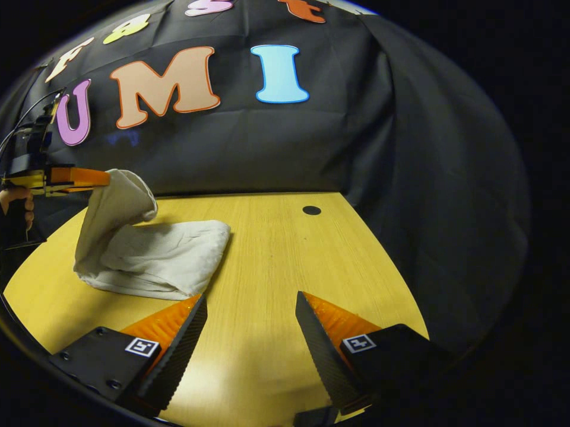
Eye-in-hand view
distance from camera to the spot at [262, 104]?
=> 19.6 in
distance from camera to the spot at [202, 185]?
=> 24.7 in
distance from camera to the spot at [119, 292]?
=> 9.0 in
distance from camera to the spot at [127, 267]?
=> 10.0 in
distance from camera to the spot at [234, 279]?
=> 12.6 in
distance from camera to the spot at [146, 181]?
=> 22.5 in
